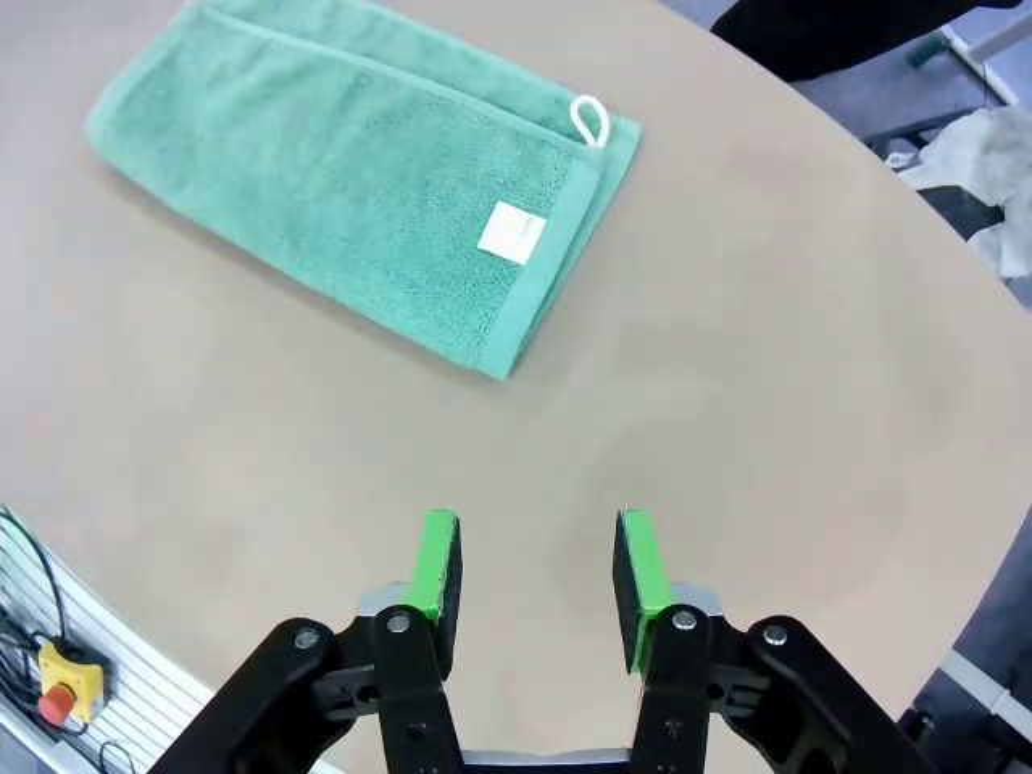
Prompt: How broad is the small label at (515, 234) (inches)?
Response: 1.3 in

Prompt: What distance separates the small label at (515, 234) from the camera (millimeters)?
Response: 343 mm

